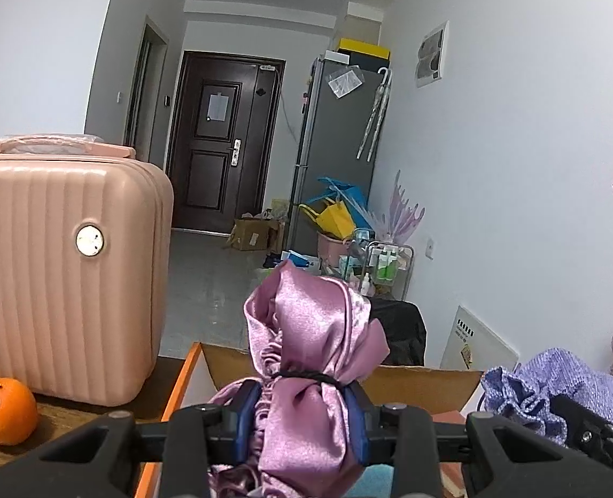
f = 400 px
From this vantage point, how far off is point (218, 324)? 2.42 m
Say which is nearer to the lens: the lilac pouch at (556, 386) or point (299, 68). the lilac pouch at (556, 386)
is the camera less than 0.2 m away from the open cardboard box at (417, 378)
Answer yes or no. no
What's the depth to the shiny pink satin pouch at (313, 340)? 0.14 m
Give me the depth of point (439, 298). 1.64 m
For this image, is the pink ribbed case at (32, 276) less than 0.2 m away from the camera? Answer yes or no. no
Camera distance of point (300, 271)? 0.16 m
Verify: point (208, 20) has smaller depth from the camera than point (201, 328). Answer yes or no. no
